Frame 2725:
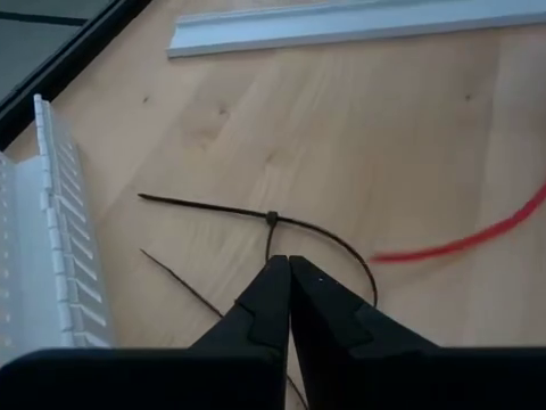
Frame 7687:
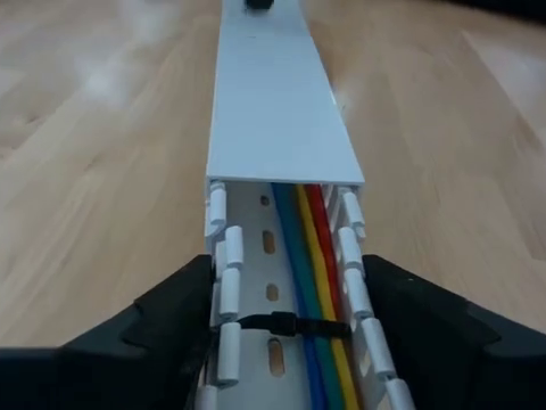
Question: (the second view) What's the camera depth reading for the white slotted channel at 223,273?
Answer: approx. 9.4cm

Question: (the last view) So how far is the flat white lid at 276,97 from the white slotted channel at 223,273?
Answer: approx. 8.8cm

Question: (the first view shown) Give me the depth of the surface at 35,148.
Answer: approx. 28.6cm

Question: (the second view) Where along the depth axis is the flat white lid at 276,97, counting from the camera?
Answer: approx. 15.4cm

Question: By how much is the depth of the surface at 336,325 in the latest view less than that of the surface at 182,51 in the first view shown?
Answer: 21.3cm

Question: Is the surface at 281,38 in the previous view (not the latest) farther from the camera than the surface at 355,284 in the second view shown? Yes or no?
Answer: yes

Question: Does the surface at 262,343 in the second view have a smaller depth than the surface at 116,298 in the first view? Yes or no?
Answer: yes

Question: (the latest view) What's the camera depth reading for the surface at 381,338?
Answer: approx. 8.8cm

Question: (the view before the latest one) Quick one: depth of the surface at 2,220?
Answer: approx. 22.2cm

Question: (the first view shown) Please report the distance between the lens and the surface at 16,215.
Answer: approx. 24.1cm

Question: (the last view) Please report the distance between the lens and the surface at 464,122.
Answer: approx. 24.2cm

